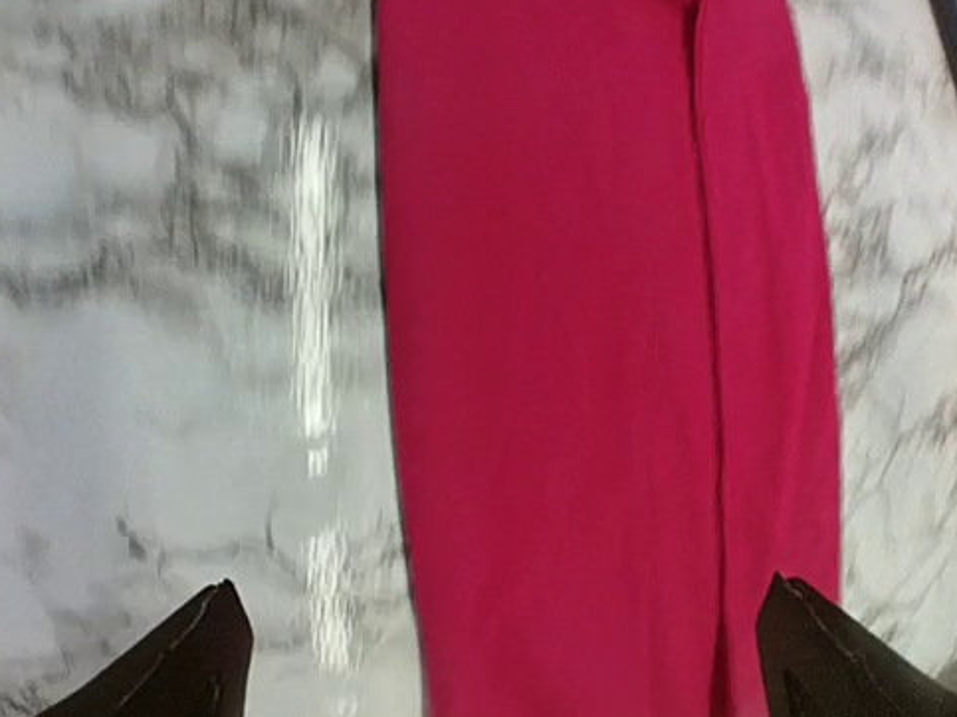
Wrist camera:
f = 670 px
forward gap from the fingertips along the gripper's axis to the red garment at pixel (615, 395)	7 inches
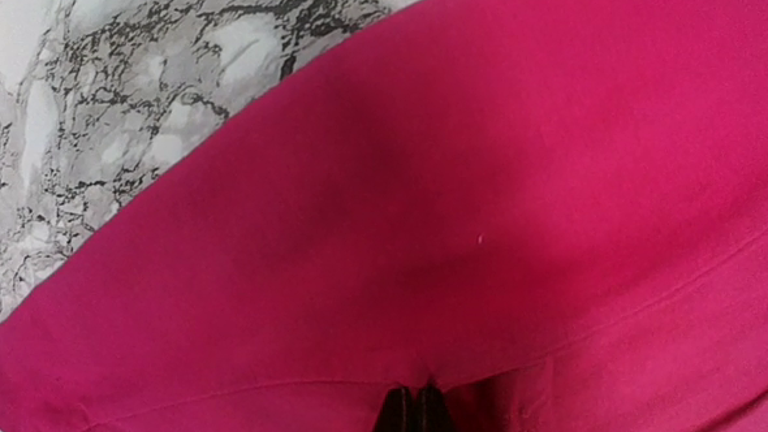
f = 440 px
forward gap from the fingertips along the gripper's axis to the red garment at pixel (531, 197)	1 inch
